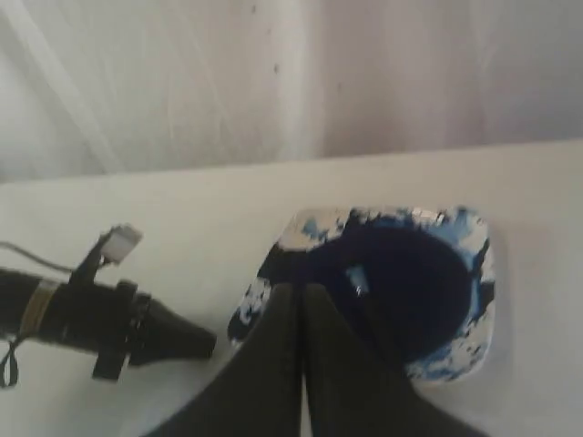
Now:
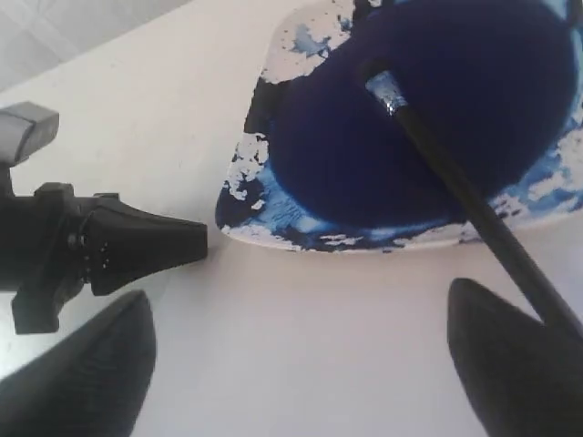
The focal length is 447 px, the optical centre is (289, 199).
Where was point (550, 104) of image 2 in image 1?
[451, 317]
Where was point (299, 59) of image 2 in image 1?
[304, 239]
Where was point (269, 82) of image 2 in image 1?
[280, 248]
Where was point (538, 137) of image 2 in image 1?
[441, 335]
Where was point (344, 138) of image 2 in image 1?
hidden
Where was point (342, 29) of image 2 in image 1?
[338, 228]
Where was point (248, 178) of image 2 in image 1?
[253, 309]
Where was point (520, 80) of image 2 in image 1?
[437, 298]
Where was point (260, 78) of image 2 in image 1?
[276, 244]
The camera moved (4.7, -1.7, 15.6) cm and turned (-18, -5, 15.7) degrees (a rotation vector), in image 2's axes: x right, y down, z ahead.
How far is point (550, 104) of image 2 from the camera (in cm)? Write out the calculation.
Same point in image 1: (451, 317)
Lens distortion: small
Corrected for the turn = (451, 317) rotated by (18, 5, -15.7) degrees = (501, 123)
Shift in x = 501 − 550 = -49 px
Pixels from centre = 501 − 289 = 212 px
Depth = (focal length × move right − pixels from centre × move ahead) ÷ shift = (447 × 4.7 − 212 × 15.6) ÷ (-49) = (2100.9 − 3307.2) ÷ (-49) = -1206.3 ÷ (-49) = 24.6 cm
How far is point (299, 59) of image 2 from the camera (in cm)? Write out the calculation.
Same point in image 1: (304, 239)
Lens distortion: small
Corrected for the turn = (304, 239) rotated by (18, 5, -15.7) degrees = (335, 87)
Shift in x = 335 − 299 = 36 px
Pixels from centre = 335 − 289 = 46 px
Depth = (focal length × move right − pixels from centre × move ahead) ÷ shift = (447 × 4.7 − 46 × 15.6) ÷ 36 = (2100.9 − 717.6) ÷ 36 = 1383.3 ÷ 36 = 38.4 cm
